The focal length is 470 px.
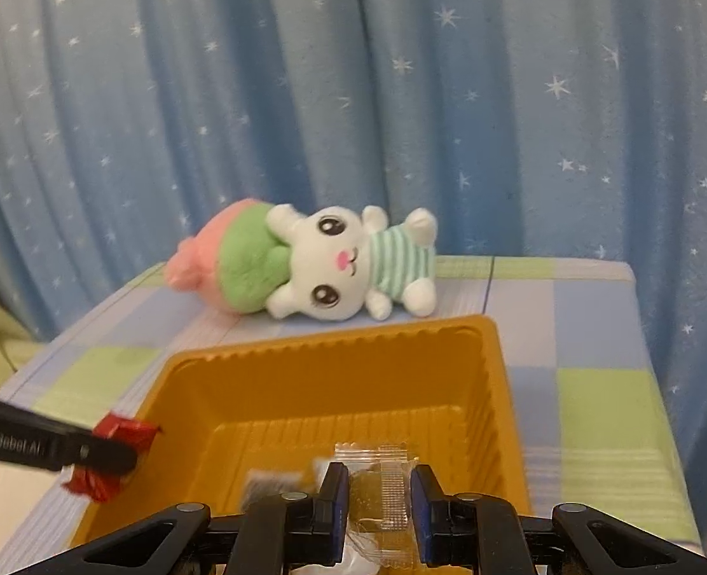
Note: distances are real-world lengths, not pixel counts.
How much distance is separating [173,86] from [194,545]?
2.713 feet

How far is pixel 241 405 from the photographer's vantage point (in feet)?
1.282

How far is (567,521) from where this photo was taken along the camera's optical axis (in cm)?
7.6

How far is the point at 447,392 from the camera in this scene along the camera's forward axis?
1.165 feet

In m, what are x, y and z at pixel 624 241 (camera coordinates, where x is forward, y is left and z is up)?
(0.562, -0.355, 0.073)

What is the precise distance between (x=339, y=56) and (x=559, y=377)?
0.474 m

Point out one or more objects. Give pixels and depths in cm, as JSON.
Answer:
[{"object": "blue curtain", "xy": [444, 81], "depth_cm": 62.3}, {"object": "brownish sweet", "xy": [384, 495], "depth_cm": 12.2}, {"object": "red packet", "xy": [102, 486], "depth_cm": 22.0}]

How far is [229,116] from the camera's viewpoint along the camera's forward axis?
742 mm

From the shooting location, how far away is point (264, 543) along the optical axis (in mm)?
71

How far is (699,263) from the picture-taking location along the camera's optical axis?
23.23 inches

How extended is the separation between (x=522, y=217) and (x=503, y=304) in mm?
198

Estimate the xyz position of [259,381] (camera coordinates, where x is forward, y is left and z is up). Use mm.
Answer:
(381, 78, -76)

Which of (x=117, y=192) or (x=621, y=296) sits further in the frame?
(x=117, y=192)

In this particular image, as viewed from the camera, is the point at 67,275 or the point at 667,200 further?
the point at 67,275

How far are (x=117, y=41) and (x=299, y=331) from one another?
0.655 meters

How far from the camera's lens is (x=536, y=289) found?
0.512 m

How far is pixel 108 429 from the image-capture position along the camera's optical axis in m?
0.240

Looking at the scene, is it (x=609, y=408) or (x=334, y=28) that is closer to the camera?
(x=609, y=408)
